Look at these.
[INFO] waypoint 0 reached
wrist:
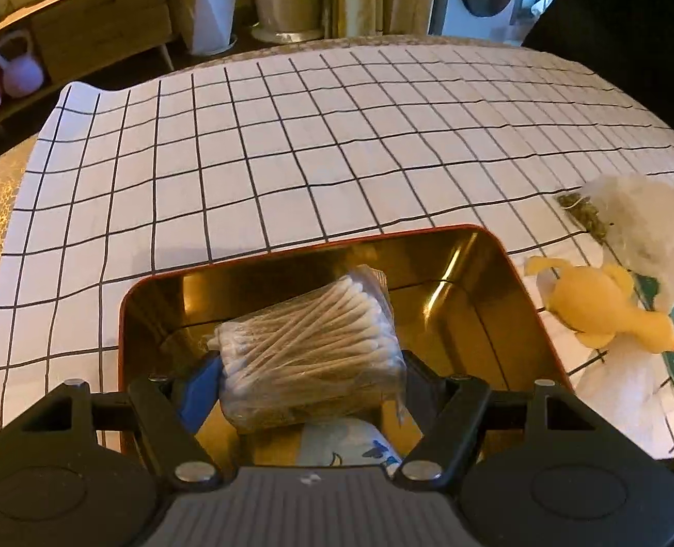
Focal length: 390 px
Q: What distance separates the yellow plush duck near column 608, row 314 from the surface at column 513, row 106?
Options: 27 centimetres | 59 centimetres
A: 27 centimetres
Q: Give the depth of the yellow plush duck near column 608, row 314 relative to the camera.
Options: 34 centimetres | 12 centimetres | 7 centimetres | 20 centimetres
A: 20 centimetres
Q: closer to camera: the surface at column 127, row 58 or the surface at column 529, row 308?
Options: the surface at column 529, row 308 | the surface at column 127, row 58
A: the surface at column 529, row 308
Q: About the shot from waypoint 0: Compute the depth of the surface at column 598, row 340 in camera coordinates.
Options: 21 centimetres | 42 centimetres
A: 21 centimetres
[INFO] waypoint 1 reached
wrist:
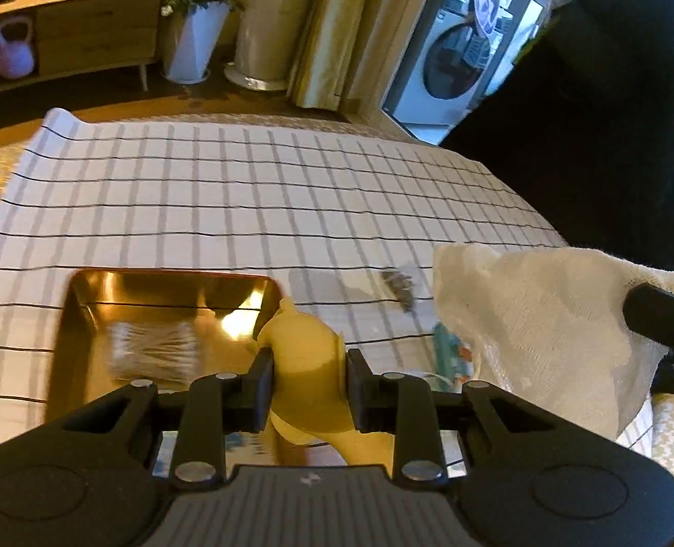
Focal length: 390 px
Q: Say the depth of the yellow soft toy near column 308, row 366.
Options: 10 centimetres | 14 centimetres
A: 14 centimetres
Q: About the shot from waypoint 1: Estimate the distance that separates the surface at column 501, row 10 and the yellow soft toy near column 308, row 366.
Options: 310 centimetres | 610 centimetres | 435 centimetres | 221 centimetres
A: 221 centimetres
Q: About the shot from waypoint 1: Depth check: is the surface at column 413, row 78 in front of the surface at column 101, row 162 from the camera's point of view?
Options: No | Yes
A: No
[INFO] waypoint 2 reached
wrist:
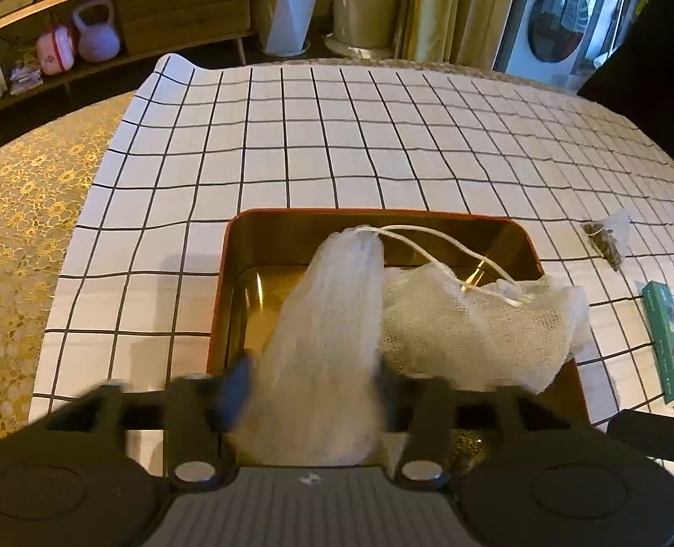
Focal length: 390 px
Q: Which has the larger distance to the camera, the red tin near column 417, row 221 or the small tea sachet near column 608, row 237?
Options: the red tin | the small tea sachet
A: the small tea sachet
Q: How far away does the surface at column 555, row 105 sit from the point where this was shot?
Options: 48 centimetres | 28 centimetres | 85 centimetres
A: 48 centimetres
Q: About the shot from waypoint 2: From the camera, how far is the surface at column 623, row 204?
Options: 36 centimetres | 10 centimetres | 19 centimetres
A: 36 centimetres
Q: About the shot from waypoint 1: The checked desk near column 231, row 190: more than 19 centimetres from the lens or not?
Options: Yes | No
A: Yes
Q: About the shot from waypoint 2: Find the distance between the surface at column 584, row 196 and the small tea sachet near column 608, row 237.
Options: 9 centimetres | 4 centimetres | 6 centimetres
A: 6 centimetres
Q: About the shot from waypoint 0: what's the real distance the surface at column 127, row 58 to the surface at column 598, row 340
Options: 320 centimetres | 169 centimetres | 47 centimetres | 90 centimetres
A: 169 centimetres
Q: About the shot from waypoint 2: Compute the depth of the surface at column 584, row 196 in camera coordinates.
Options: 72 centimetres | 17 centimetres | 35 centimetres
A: 35 centimetres
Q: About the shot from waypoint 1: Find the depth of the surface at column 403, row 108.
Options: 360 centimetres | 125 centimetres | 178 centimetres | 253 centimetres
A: 178 centimetres
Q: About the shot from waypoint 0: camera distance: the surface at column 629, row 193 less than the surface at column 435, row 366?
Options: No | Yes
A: No
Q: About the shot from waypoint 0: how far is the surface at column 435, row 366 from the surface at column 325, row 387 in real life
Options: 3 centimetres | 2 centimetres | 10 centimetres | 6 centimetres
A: 10 centimetres
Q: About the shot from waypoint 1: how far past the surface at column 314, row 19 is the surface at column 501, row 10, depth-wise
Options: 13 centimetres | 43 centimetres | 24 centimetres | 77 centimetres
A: 24 centimetres
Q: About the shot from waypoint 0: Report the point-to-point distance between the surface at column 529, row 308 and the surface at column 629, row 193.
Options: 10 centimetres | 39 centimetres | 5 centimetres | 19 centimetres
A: 19 centimetres
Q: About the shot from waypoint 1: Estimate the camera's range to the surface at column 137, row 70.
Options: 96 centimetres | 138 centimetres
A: 138 centimetres
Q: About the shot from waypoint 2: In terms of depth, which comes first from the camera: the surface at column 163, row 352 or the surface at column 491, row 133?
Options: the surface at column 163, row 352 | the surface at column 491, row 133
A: the surface at column 163, row 352
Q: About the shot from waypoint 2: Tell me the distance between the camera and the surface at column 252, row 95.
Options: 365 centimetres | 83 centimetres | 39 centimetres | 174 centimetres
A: 39 centimetres
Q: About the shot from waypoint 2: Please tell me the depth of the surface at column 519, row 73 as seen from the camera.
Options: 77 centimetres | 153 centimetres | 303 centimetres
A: 153 centimetres
